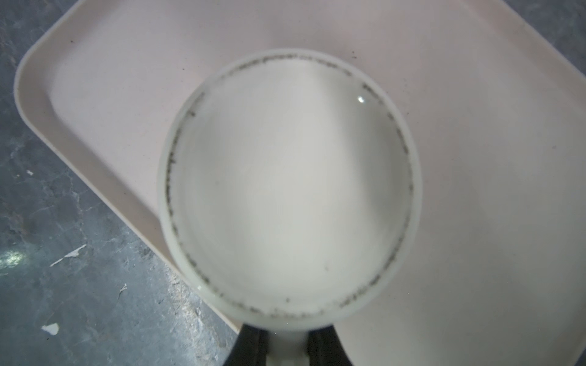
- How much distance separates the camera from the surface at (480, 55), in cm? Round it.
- ~15 cm
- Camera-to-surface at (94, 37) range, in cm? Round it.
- ~14 cm
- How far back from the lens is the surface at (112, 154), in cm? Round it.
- ~14 cm
